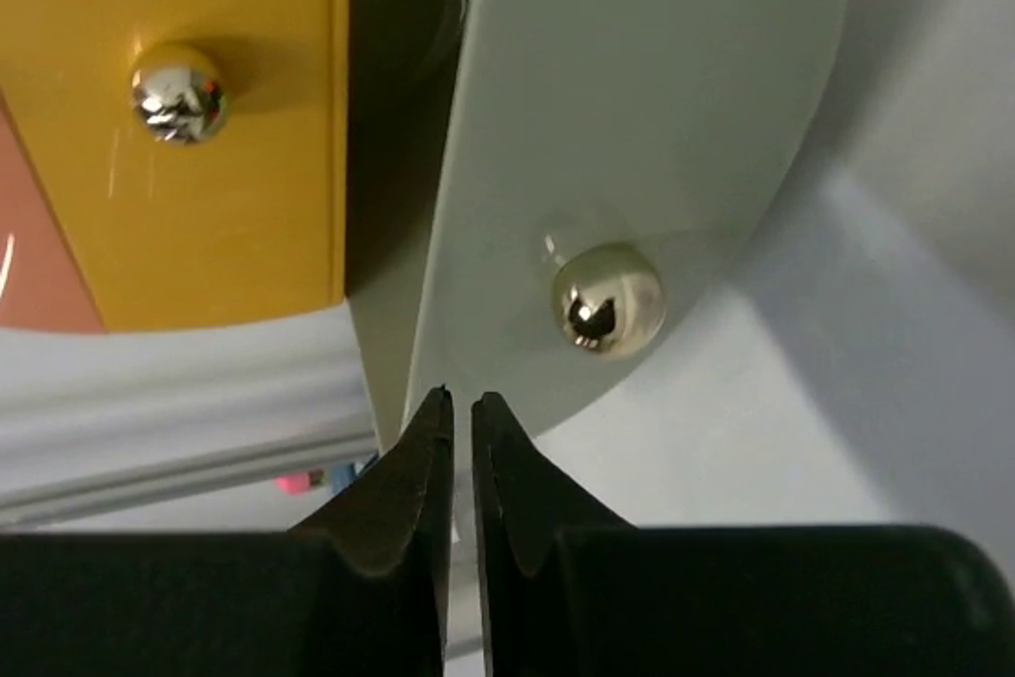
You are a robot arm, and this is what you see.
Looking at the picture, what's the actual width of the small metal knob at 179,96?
2.0 centimetres
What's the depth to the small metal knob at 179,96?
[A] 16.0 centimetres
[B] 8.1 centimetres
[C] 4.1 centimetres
A
